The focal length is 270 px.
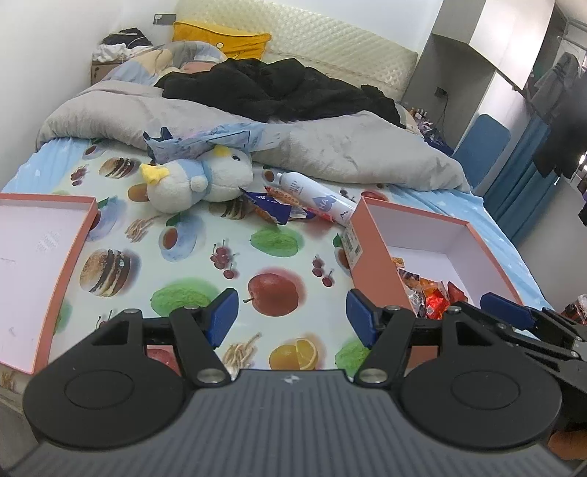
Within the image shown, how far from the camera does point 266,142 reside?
594mm

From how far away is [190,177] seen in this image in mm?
467

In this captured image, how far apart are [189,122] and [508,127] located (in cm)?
245.7

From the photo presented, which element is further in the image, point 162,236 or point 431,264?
point 431,264

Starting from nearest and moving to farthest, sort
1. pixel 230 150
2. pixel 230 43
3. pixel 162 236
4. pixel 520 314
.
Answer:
pixel 520 314
pixel 162 236
pixel 230 150
pixel 230 43

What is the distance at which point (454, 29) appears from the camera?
1.31m

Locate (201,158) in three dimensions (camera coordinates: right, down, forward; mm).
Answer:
(-183, -143, 513)

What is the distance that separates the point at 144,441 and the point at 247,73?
0.96 m

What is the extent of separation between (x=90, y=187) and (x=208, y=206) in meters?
0.28

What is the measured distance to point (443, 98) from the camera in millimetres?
1902

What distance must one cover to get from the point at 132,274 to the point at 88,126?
0.51m

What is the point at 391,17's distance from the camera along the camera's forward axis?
4.999 ft

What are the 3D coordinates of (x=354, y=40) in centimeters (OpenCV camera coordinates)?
(45.0, -138.1, 161.5)

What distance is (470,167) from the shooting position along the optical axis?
1.71 metres

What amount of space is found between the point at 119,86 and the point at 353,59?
1614mm

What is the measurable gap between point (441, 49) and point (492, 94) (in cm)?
56.0

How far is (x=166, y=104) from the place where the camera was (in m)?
0.68

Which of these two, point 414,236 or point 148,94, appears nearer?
point 414,236

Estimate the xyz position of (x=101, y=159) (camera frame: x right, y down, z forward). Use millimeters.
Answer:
(-485, -179, 553)

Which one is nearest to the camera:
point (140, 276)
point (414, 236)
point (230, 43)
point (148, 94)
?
point (140, 276)

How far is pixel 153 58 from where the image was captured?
1042 millimetres

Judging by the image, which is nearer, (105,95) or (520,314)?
(520,314)

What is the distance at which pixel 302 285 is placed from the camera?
0.47 m
